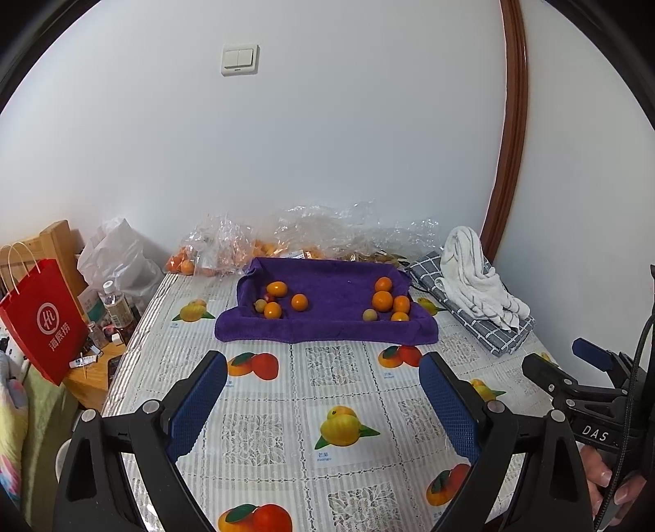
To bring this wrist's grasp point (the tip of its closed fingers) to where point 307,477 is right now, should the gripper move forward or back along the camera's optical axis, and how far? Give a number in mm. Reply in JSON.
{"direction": "forward", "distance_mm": 99}

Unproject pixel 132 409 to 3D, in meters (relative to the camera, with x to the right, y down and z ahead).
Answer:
(-0.275, 0.182, 0.252)

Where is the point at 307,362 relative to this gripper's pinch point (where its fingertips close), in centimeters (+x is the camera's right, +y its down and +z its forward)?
(-2.5, 8.9, 25.2)

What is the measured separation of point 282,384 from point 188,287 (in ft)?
1.03

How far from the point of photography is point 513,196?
60.0 centimetres

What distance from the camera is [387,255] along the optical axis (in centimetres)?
62.9

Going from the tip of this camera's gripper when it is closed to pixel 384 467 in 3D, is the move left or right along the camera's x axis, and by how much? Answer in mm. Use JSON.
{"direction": "right", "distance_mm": 75}

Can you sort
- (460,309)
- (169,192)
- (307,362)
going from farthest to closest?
(169,192), (460,309), (307,362)

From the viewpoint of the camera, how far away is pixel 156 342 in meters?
0.37

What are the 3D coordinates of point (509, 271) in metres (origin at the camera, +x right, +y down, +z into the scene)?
(0.601, -0.041, 0.653)

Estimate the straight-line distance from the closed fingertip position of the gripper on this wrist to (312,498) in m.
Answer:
0.22

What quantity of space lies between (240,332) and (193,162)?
0.45 m

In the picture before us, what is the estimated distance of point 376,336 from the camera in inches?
16.73

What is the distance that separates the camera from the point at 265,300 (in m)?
0.47

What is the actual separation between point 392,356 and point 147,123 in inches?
31.08

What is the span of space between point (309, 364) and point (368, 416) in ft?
0.40

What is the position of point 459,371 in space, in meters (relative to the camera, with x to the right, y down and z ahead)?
(0.239, 0.153, 0.377)

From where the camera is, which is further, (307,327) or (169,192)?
(169,192)

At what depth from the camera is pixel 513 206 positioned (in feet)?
2.00

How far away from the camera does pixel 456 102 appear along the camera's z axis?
49.0 centimetres

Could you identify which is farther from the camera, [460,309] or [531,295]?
[531,295]

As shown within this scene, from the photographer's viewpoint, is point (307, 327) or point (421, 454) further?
point (307, 327)

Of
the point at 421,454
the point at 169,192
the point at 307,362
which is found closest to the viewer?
the point at 421,454

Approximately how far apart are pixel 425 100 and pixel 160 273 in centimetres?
88.2

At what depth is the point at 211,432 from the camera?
25.9 centimetres

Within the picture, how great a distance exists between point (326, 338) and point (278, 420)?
6.53 inches

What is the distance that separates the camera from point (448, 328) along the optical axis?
46.8 centimetres
